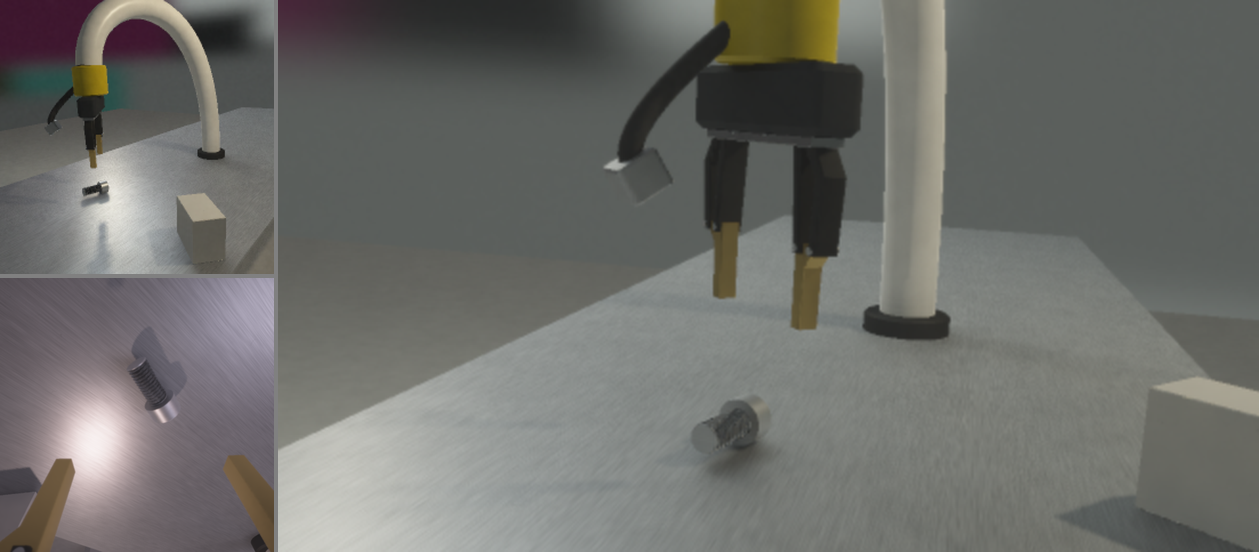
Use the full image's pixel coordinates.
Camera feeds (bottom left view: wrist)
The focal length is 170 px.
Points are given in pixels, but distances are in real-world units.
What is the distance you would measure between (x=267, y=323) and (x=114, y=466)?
227mm

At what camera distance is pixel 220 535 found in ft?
1.185

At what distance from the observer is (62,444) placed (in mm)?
216

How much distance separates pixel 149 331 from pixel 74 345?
0.068m

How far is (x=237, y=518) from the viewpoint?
0.327 metres

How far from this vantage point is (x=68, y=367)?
0.163 m

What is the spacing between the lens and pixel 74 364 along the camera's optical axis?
0.531 ft

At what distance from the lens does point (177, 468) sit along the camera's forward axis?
0.247 m

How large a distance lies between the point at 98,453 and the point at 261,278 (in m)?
0.231

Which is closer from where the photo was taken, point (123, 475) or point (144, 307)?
point (144, 307)

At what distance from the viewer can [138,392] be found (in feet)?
0.595

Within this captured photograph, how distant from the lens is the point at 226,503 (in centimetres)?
29.9

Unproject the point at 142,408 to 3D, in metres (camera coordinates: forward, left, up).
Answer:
(0.192, -0.006, 0.007)

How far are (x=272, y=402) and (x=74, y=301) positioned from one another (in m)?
0.219

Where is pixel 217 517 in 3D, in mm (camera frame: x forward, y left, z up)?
(323, -144, -186)
